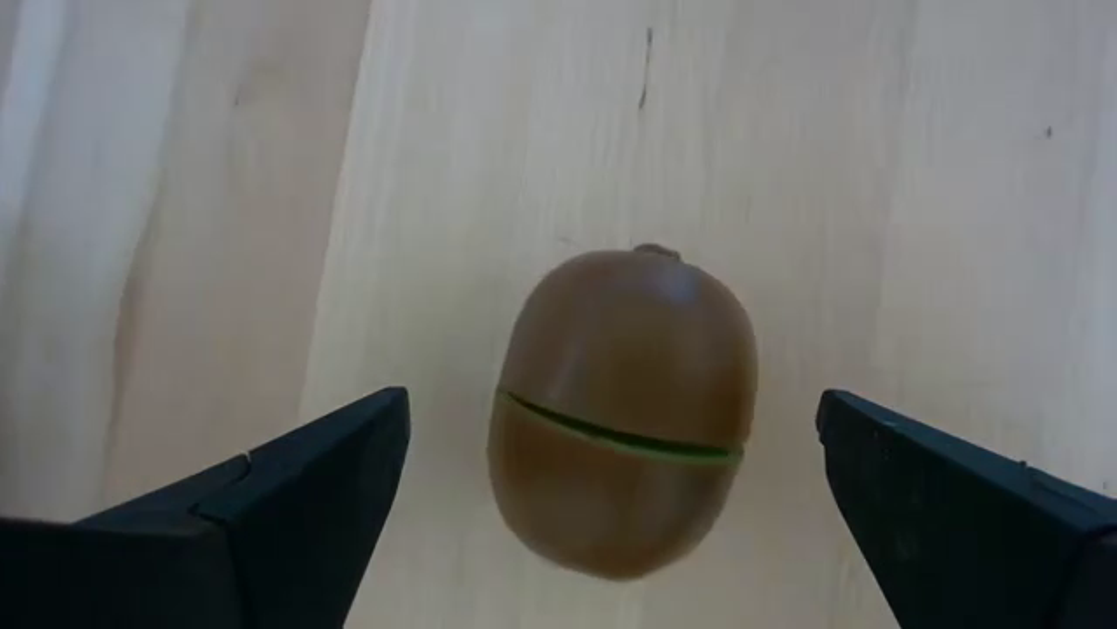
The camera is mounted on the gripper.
Question: Would you mind estimating how wide the brown kiwi is? Answer in inches.
Answer: Approximately 1.8 inches.

